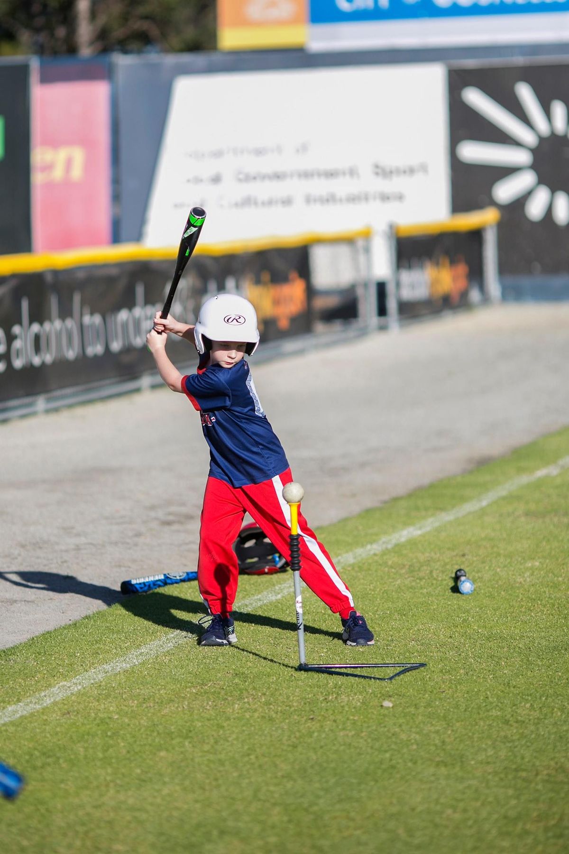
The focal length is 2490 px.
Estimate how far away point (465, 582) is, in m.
13.492
